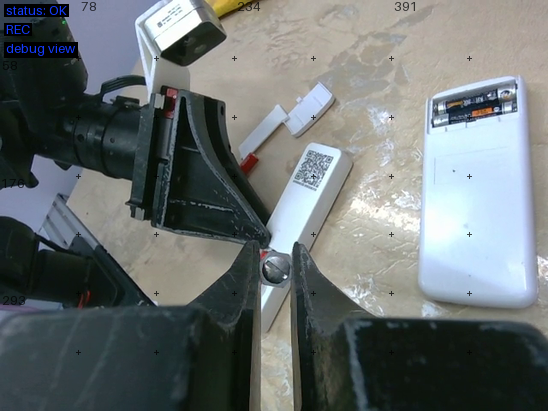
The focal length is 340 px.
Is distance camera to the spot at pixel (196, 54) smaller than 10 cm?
no
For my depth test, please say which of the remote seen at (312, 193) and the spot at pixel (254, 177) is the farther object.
spot at pixel (254, 177)
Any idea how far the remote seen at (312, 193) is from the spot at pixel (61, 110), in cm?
19.2
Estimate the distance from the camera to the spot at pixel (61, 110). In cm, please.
24.1
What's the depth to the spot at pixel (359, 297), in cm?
22.1
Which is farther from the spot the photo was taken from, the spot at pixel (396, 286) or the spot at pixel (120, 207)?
spot at pixel (120, 207)
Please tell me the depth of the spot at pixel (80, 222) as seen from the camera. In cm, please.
55.8
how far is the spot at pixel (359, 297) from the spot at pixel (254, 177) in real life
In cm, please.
15.5
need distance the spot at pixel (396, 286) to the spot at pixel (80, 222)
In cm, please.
53.8
